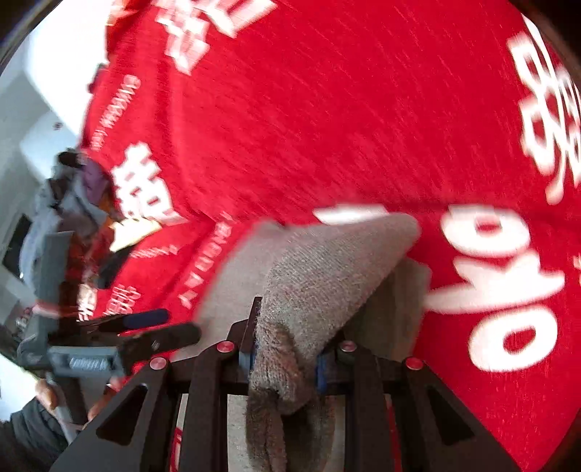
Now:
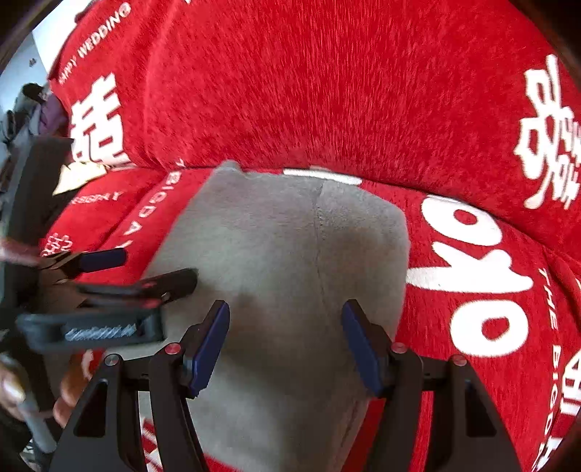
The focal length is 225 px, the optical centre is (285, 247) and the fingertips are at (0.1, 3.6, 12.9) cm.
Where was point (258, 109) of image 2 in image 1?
[280, 169]
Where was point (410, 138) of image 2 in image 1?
[416, 167]
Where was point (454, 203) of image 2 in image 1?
[474, 213]
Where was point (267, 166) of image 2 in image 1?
[302, 213]
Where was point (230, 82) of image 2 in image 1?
[249, 149]
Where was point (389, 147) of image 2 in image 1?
[400, 180]
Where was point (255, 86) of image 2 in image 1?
[272, 150]
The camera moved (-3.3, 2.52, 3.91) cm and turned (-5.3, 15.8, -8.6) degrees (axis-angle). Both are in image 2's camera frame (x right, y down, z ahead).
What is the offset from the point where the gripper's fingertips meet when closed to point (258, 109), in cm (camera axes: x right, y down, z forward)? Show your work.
In image 1: (280, 169)
Lens distortion: too large to triangulate
Estimated depth: about 22.1 cm
Right of the camera: about -3.0 cm
Down from the camera: about -15.8 cm
Offset = (right, down, depth) - fingertips = (-3.0, -15.8, 22.1) - (0.1, 3.6, 12.9) = (-3.1, -19.4, 9.2) cm
Between the fingers? no
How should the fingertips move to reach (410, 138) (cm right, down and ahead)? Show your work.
In image 1: (416, 167)
Lens distortion: large, but it mostly cancels out here
With the camera's turn undone = (416, 167) rotated by (5.3, -15.8, 8.6) degrees = (356, 168)
Parallax in x = 356 - 410 = -54 px
Pixels from centre = 356 - 285 = 71 px
Depth = (focal length * move right - pixels from centre * move ahead) / parallax = (225 * (-3.3) - 71 * 3.91) / (-54) = (-742.5 - 277.61) / (-54) = -1020.11 / (-54) = 18.9 cm
Right of the camera: about 13.2 cm
Down from the camera: about -11.6 cm
Offset = (right, down, depth) - fingertips = (13.2, -11.6, 18.9) - (0.1, 3.6, 12.9) = (13.1, -15.2, 6.0) cm
Between the fingers? no
